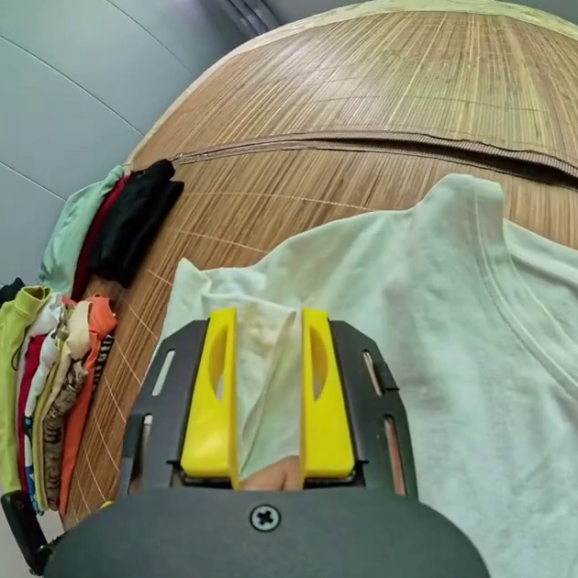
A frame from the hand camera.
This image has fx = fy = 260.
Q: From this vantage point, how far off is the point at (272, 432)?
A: around 16.0 centimetres
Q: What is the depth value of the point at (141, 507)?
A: around 3.6 centimetres
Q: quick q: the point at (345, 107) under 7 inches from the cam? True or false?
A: false
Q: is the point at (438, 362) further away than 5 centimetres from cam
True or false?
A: true
